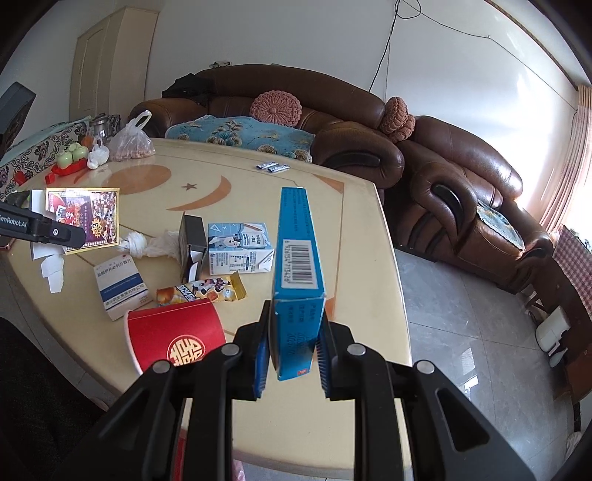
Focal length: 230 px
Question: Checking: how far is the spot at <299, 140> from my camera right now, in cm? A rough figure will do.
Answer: I'd say 117 cm.

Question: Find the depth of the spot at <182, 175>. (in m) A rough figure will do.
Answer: I'd estimate 0.51 m.

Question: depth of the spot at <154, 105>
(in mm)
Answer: About 1116 mm from the camera.

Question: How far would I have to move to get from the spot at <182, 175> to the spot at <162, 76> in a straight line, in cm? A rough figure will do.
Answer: Around 241 cm.

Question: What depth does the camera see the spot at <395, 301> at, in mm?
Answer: Maybe 315 mm.

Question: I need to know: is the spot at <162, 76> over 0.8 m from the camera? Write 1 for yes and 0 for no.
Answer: 1

